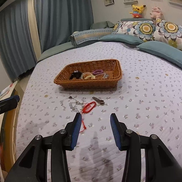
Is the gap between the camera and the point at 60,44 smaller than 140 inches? Yes.
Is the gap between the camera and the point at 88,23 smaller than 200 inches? Yes.
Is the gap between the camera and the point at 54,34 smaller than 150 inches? Yes.
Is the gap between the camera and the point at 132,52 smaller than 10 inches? No.
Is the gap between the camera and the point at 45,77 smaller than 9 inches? No.
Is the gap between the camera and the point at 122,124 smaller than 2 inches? No.
